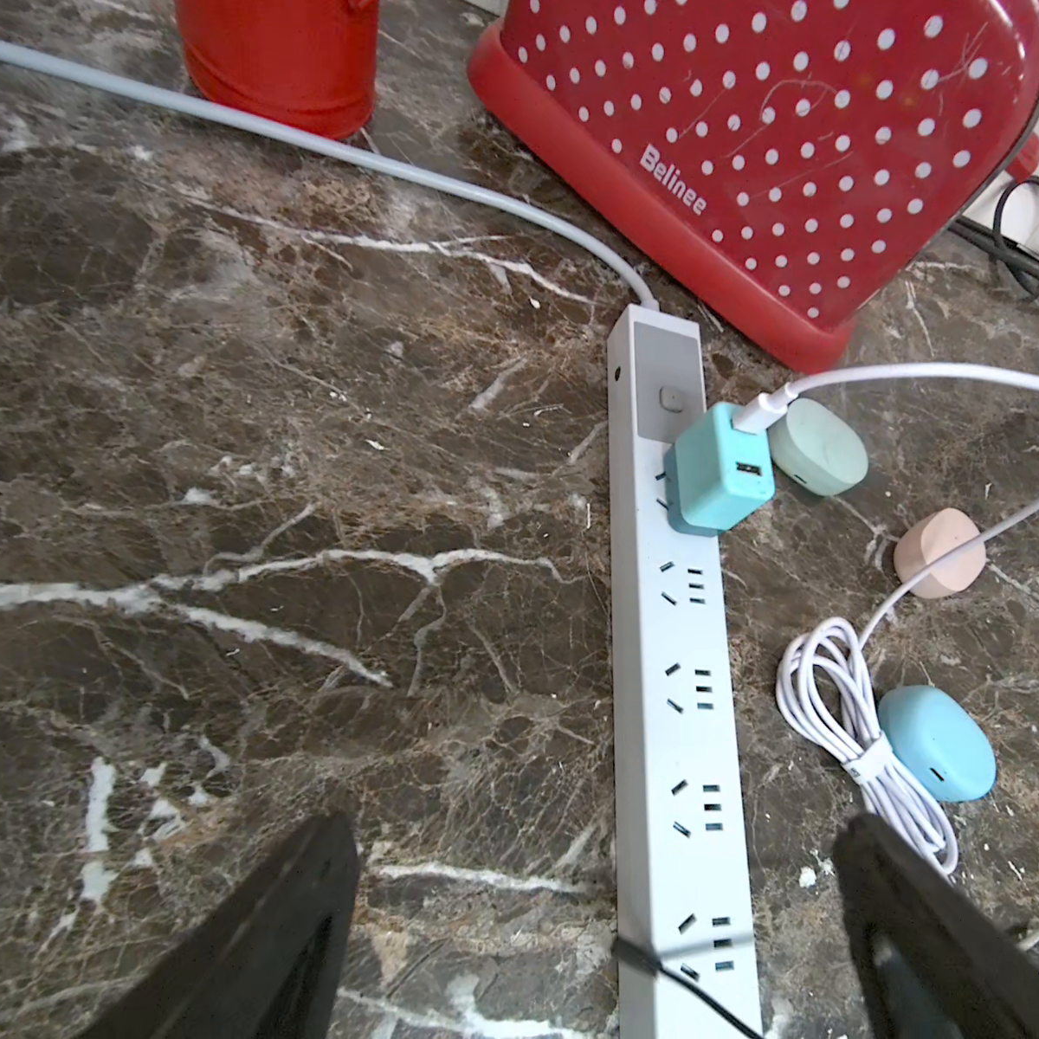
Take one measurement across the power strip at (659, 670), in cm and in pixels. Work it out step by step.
Actual size ≈ 5.0 cm
Edges: (614, 674), (729, 665)
Apparent size = sqrt((729 - 614)^2 + (674 - 665)^2) = 115 px
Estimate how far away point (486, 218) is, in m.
0.33
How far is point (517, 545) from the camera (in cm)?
26.8
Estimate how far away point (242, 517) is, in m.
0.23
